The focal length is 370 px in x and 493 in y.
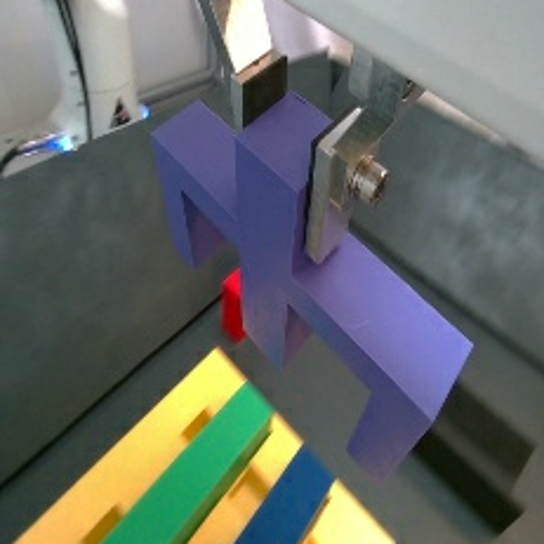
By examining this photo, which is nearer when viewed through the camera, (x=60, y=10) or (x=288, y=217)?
(x=288, y=217)

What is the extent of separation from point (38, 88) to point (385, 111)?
85.4cm

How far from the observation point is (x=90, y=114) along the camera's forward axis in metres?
0.548

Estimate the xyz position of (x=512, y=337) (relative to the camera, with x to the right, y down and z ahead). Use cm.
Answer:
(35.7, 7.4, 54.8)

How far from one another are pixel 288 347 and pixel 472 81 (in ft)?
0.449

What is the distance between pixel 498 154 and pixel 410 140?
13.4 cm

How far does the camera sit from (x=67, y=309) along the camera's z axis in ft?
1.318

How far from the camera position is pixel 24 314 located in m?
0.377

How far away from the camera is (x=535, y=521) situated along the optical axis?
403mm

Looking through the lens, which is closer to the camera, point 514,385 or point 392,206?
point 514,385

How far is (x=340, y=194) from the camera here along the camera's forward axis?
11.2cm

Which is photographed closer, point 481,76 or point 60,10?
point 481,76

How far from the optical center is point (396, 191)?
2.119 feet

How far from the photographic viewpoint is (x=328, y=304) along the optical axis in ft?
0.458

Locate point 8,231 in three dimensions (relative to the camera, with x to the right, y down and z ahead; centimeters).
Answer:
(-27.0, -3.1, 37.0)

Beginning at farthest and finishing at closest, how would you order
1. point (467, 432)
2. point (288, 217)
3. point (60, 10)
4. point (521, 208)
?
1. point (521, 208)
2. point (60, 10)
3. point (467, 432)
4. point (288, 217)

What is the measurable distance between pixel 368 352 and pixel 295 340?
0.206ft

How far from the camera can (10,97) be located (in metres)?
0.714

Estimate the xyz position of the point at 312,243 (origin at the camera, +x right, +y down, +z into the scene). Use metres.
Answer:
(0.014, -0.007, 0.132)

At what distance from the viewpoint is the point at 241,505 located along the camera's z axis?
0.346 meters

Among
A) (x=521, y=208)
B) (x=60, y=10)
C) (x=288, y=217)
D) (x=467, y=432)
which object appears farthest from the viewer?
(x=521, y=208)

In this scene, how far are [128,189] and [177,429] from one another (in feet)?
0.748
